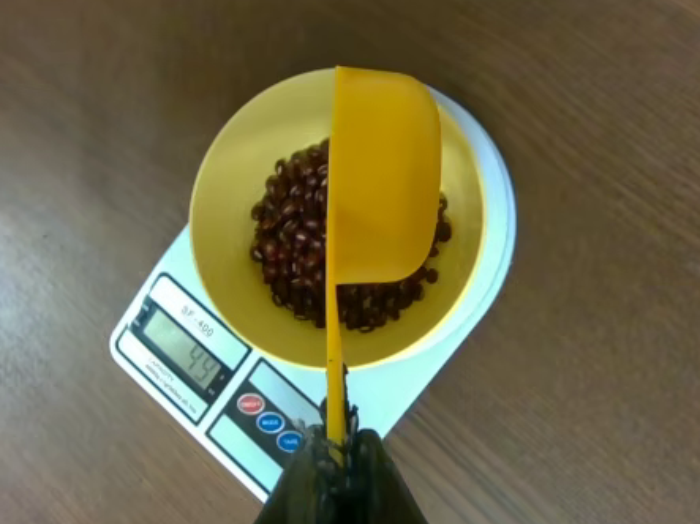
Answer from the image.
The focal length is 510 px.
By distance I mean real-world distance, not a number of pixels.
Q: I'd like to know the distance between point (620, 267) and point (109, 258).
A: 289 mm
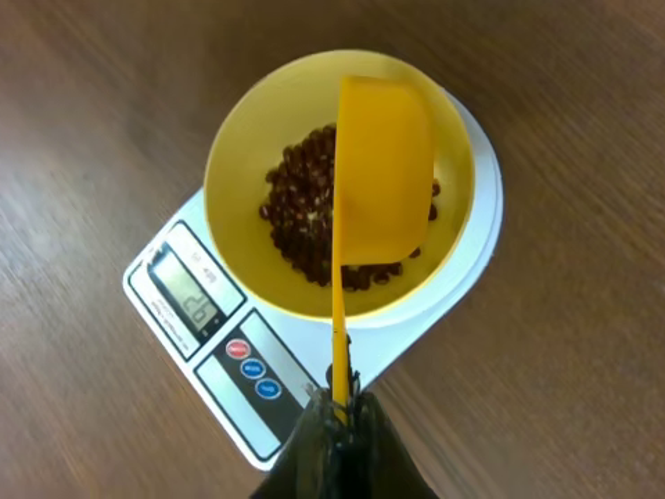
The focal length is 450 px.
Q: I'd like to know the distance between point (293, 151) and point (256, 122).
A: 28 mm
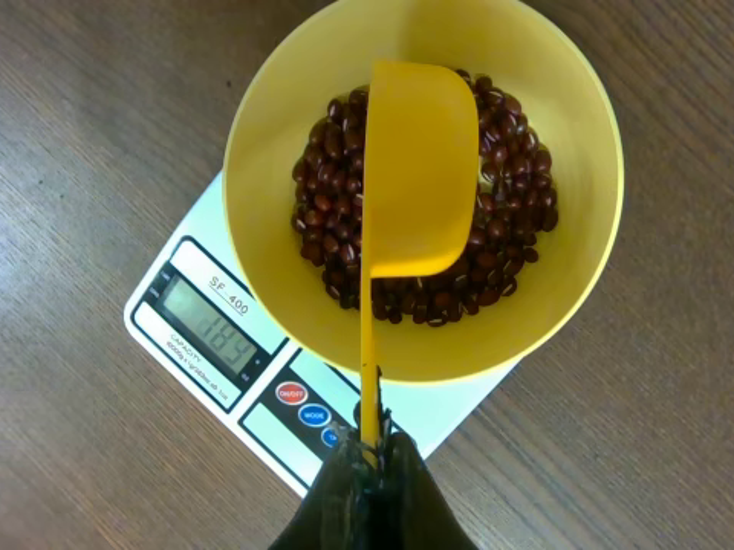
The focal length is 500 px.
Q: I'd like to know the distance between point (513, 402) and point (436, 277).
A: 83 mm
